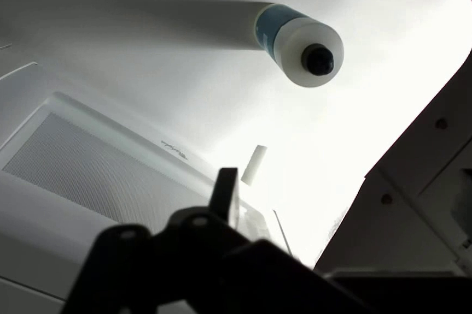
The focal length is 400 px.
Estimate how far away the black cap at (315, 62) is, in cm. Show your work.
True size ≈ 2.6 cm
Opposite edges: (308, 72), (328, 49)
Size in the image = √((328 - 308)² + (72 - 49)²) = 30 px
Depth = focal length × true size / size in the image = 400 × 2.6 / 30 = 34.7 cm
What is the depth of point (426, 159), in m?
1.06
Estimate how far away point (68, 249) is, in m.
0.26
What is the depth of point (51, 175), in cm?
34.4
